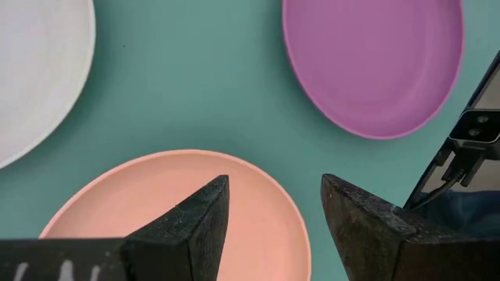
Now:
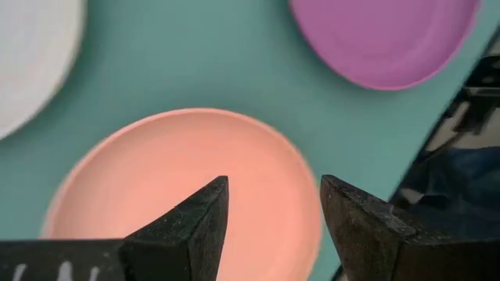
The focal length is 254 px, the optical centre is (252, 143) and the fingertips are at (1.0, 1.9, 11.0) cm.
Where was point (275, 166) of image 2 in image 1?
[266, 208]
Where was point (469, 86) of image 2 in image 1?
[455, 137]
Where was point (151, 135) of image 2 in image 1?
[145, 173]
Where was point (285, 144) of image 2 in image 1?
[277, 188]
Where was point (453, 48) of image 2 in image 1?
[441, 100]
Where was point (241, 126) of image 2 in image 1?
[235, 168]
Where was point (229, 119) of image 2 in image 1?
[224, 161]
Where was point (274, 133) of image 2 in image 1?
[267, 177]
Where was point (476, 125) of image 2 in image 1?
[462, 176]
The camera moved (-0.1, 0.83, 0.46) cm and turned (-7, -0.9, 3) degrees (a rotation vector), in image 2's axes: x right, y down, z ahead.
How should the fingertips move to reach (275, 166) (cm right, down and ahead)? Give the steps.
In image 1: (266, 208)
Lens distortion: small
Corrected for the turn = (266, 208) rotated by (7, 0.9, -3) degrees = (272, 175)
Parallax in y = 175 - 166 = 9 px, too small to triangulate
Depth by eye ≈ 20.5 cm
Right of the camera = (x - centre x) * depth / focal length = (275 - 252) * 20.5 / 254 = 1.9 cm
Down from the camera = (y - centre y) * depth / focal length = (166 - 143) * 20.5 / 254 = 1.9 cm
From the fingertips = (right, down, depth) - fingertips = (1.9, 1.9, 20.5) - (1.0, 1.9, 11.0) = (0.9, 0.0, 9.5) cm
If I closed now, would that point be between the fingertips? no
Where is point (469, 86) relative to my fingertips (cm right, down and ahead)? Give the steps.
In image 1: (455, 137)
Lens distortion: small
Corrected for the turn = (455, 137) rotated by (7, 0.9, -3) degrees = (463, 94)
Parallax in y = 94 - 86 = 8 px, too small to triangulate
Depth by eye ≈ 25.2 cm
Right of the camera ≈ 21.9 cm
Down from the camera ≈ -5.7 cm
From the fingertips = (right, down, depth) - fingertips = (21.9, -5.7, 25.2) - (1.0, 1.9, 11.0) = (20.9, -7.6, 14.2) cm
If I closed now, would that point be between the fingertips? no
